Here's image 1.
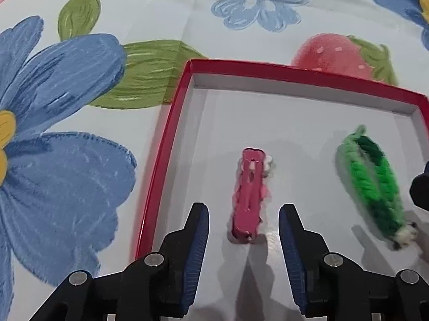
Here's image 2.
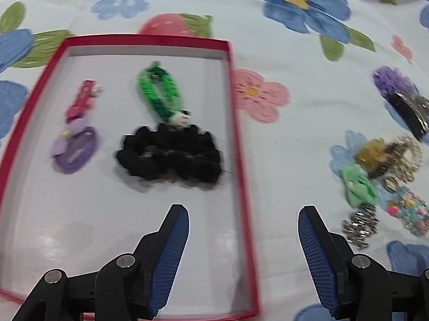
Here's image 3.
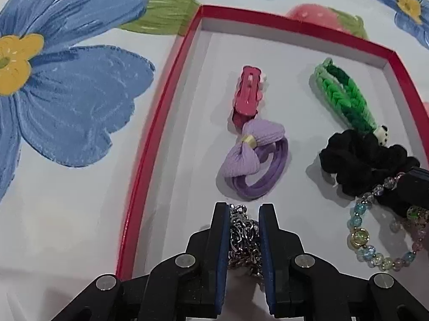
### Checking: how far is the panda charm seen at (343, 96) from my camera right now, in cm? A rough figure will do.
About 20 cm

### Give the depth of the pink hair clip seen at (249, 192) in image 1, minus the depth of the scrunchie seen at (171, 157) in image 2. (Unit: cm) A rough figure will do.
-5 cm

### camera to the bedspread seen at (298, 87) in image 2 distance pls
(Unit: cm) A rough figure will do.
About 32 cm

